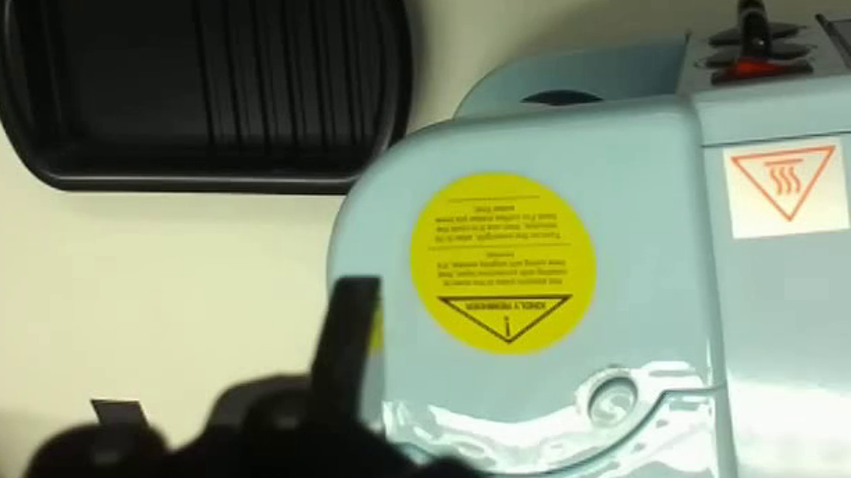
What width must the gripper clear to close on the yellow label at column 502, row 245, in centimeters? Just the number.
6.4
